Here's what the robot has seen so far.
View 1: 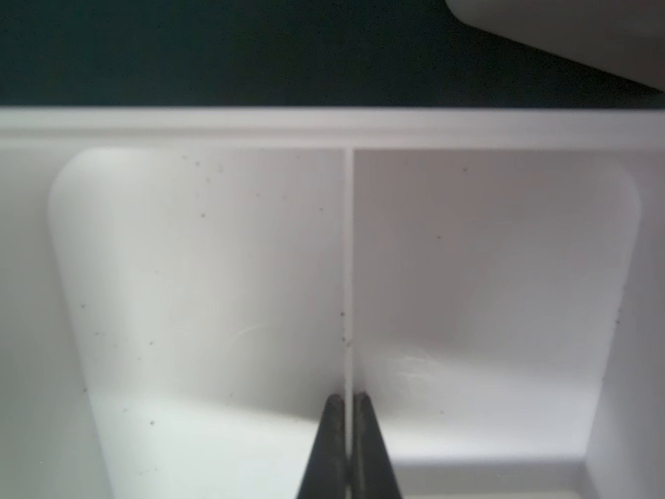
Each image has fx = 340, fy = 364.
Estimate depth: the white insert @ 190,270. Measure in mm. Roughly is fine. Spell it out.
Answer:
ninety-five millimetres
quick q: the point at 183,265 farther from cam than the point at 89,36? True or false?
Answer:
false
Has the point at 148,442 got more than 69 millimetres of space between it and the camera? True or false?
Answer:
true
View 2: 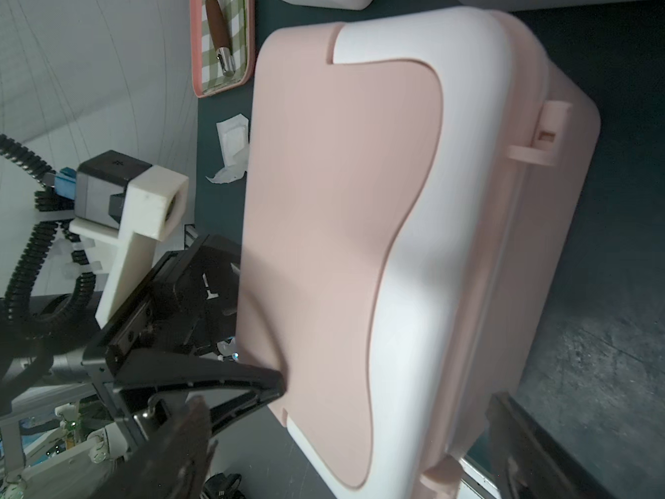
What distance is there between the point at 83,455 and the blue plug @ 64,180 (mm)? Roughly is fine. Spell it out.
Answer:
one thousand three hundred sixty millimetres
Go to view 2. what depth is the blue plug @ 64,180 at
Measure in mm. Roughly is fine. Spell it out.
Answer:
one hundred eighty-seven millimetres
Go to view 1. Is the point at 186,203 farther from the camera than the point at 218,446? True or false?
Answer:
false
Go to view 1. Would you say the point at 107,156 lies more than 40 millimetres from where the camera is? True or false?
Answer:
true
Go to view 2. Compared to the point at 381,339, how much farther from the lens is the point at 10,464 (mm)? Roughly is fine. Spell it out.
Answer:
five hundred seventy millimetres
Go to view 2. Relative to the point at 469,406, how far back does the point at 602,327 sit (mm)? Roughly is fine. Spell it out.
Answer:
fifty-five millimetres
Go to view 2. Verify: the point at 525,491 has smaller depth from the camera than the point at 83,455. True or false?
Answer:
true
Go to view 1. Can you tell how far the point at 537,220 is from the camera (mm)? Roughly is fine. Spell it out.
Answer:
ninety-six millimetres
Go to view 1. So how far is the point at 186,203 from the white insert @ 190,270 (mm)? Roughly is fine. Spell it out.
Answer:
eighteen millimetres
